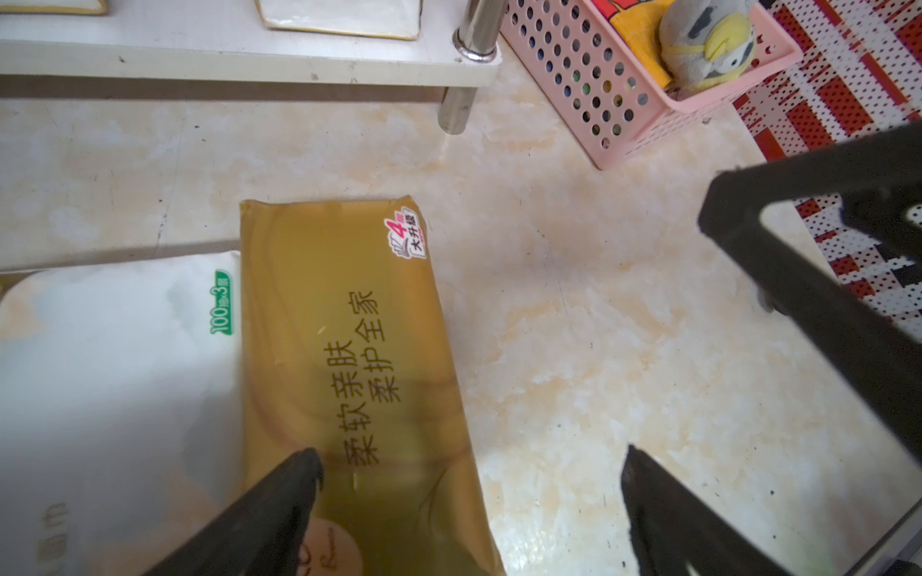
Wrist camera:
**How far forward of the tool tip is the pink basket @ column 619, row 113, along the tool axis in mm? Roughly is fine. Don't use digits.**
Two hundred thirty-nine millimetres

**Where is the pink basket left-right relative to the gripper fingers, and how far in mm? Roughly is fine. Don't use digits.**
One hundred twenty-nine millimetres to the right

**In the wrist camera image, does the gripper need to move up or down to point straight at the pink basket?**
Up

